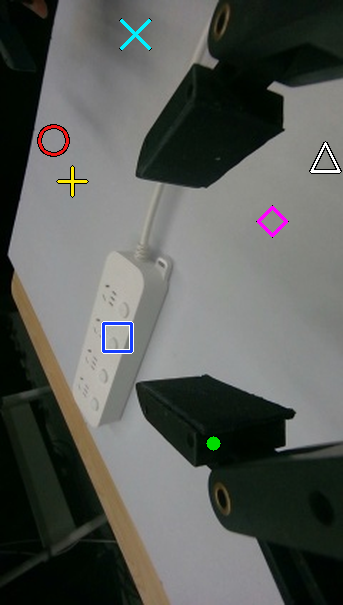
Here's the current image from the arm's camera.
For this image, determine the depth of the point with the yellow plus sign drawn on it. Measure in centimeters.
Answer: 42.4
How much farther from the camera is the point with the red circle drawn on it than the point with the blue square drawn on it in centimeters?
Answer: 14.3
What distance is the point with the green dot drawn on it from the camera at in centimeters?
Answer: 7.3
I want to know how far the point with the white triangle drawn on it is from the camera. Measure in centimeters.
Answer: 19.3
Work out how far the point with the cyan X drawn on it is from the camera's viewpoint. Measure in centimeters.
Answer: 31.4
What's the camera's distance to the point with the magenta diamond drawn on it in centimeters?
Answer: 22.2
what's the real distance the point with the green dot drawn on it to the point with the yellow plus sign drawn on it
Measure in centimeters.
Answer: 43.0
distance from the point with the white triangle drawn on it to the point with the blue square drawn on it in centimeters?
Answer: 23.2
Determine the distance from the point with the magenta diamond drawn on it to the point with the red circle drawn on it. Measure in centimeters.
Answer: 38.9
